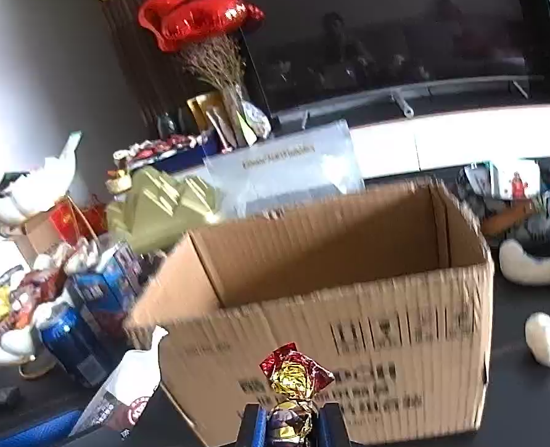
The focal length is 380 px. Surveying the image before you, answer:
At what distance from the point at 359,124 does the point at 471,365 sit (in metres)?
1.254

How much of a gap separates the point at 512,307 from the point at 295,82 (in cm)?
144.1

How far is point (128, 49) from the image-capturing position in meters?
1.684

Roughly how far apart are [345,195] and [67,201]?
258.3 centimetres

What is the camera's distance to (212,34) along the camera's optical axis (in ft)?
4.394

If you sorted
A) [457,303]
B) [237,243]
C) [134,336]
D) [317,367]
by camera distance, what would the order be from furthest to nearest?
1. [237,243]
2. [134,336]
3. [457,303]
4. [317,367]

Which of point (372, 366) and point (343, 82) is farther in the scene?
point (343, 82)

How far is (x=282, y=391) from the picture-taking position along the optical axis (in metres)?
0.122

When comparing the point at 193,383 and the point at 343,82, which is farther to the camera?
the point at 343,82

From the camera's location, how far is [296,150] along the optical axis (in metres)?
0.497

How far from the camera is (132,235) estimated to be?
1.790 ft

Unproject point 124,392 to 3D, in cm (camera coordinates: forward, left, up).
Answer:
(12.5, 5.8, -6.1)

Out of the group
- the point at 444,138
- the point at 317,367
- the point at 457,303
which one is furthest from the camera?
the point at 444,138

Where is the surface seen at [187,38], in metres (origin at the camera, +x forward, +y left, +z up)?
(1.329, 0.336, 0.735)

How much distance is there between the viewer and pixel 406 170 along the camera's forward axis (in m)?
1.370

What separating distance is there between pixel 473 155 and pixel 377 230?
1.187 meters

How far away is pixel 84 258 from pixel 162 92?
1484 millimetres

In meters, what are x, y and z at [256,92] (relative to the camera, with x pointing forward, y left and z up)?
(1.603, 0.084, 0.580)

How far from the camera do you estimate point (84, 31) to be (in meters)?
2.991

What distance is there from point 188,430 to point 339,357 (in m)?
0.208

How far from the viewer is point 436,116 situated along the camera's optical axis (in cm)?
124.6

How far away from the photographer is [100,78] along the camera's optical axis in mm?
3187

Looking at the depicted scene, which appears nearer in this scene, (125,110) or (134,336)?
(134,336)
